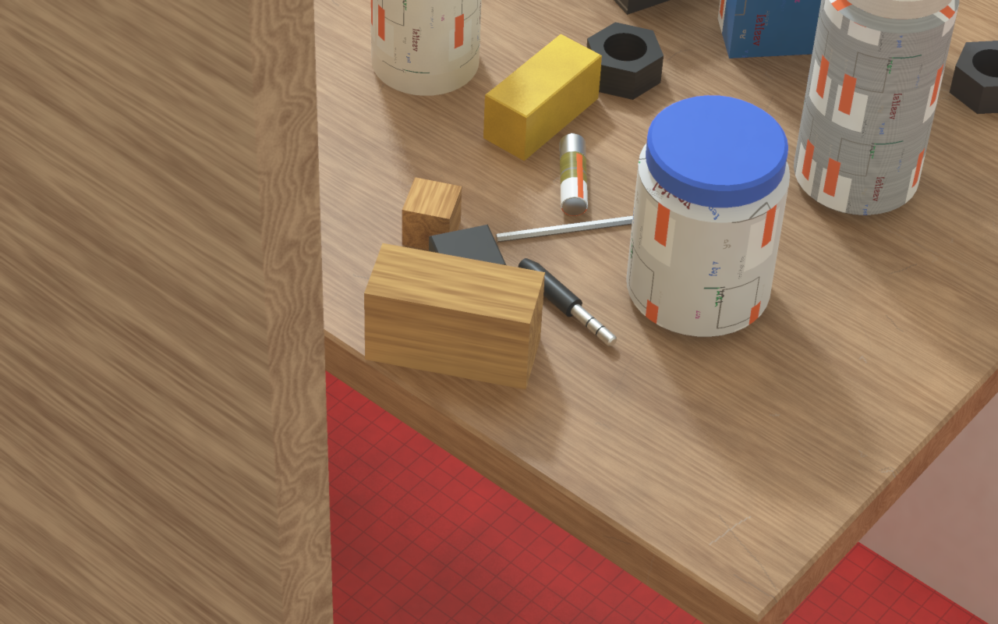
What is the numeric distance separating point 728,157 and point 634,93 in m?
0.193

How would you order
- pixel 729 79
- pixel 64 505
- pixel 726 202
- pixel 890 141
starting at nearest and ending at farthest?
pixel 64 505, pixel 726 202, pixel 890 141, pixel 729 79

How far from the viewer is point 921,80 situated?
117.9 cm

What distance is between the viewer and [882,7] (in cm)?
114.4

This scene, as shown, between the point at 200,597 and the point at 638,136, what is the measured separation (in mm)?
651

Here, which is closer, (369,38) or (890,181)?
(890,181)

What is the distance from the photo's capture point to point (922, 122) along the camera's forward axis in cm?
120.6

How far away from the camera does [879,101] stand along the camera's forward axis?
118.3 centimetres

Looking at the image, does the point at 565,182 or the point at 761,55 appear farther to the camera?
the point at 761,55

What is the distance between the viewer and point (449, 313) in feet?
3.702

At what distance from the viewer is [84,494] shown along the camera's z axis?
2.285ft

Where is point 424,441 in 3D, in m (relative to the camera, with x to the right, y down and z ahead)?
(-0.073, 0.127, 2.292)

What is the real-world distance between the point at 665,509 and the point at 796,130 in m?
0.284

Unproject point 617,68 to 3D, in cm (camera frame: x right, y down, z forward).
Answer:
(6.6, -13.5, 129.4)

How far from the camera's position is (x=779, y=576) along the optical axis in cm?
108.1

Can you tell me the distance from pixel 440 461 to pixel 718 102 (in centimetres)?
116.6

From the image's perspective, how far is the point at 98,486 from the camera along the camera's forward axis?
686mm
